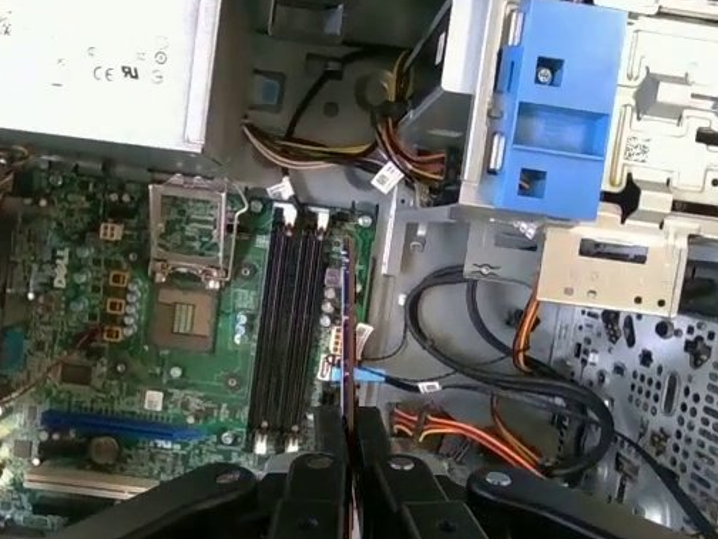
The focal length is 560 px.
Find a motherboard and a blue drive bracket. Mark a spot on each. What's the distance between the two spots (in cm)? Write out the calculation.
Motherboard: pixel (173, 342), depth ≈ 37.3 cm
Blue drive bracket: pixel (556, 77), depth ≈ 21.9 cm
Gap in the image plane ≈ 22.4 cm
Depth gap = 37.3 − 21.9 = 15.4 cm
Distance = √(gap in the image plane² + depth gap²) = √(22.4² + 15.4²) = 27.2 cm
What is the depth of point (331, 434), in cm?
14.4
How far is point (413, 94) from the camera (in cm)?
28.8
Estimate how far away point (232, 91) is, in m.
0.287
